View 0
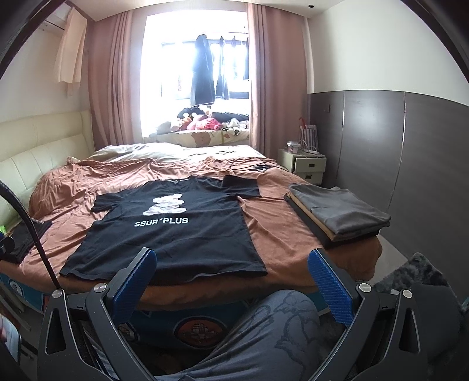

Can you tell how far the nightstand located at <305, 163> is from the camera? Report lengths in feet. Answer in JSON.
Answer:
{"result_ft": 5.7}
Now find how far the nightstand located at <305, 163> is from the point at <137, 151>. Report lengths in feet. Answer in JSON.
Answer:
{"result_ft": 5.3}
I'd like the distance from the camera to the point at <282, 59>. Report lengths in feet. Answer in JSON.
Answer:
{"result_ft": 5.3}
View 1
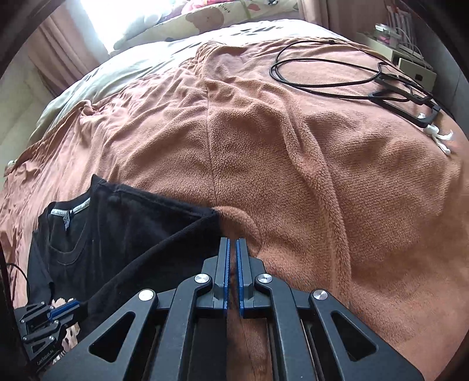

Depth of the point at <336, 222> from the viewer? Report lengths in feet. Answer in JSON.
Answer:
{"result_ft": 0.3}
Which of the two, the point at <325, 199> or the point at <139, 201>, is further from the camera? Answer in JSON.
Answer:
{"result": "point at <139, 201>"}
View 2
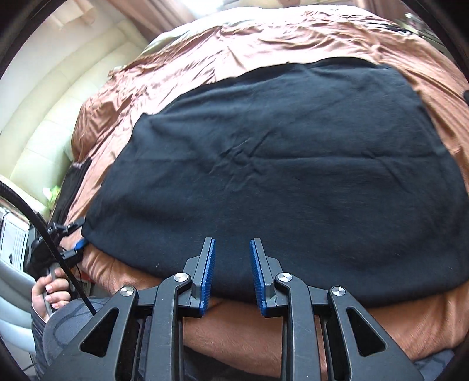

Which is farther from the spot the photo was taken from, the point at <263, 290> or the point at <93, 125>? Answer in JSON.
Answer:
{"result": "point at <93, 125>"}
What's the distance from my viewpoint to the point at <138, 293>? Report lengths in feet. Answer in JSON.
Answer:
{"result_ft": 0.2}
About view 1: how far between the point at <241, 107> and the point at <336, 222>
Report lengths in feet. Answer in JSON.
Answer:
{"result_ft": 0.4}
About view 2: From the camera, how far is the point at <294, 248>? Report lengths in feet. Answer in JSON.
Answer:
{"result_ft": 0.6}
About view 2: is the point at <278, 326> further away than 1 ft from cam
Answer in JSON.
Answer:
{"result": false}
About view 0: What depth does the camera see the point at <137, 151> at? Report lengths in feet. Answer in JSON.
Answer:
{"result_ft": 4.7}
